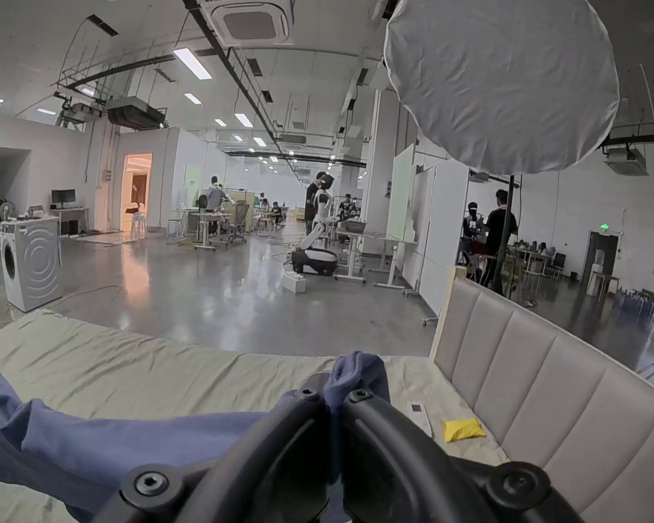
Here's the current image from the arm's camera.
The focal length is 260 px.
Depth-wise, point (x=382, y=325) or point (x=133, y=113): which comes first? point (x=382, y=325)
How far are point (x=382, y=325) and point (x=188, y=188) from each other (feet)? 22.1
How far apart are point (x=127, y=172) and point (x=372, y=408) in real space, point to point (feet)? 28.0
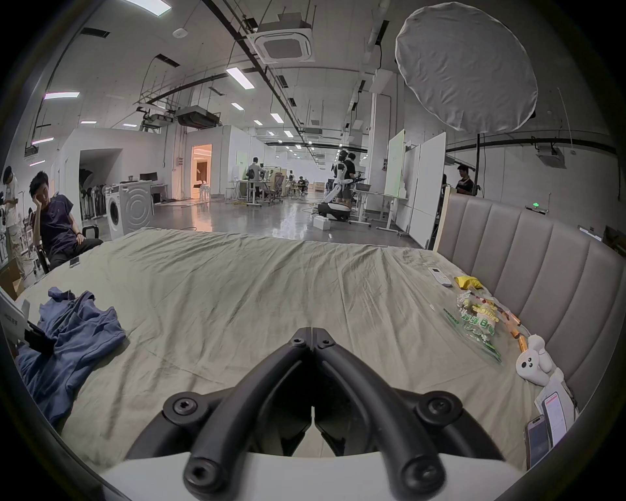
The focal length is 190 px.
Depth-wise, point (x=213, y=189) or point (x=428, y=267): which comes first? point (x=428, y=267)
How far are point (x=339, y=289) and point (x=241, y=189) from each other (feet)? 22.1
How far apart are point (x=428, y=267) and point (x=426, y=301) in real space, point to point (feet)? 1.0
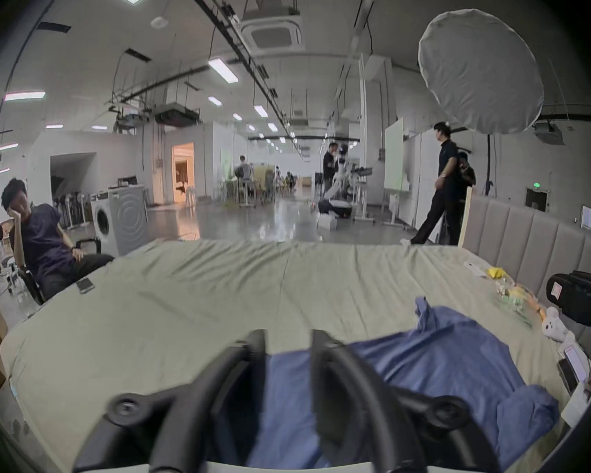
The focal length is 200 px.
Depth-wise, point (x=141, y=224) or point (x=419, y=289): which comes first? point (x=419, y=289)
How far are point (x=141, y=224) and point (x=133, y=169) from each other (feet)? 18.7
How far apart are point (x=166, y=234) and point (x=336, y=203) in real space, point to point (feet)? 11.0
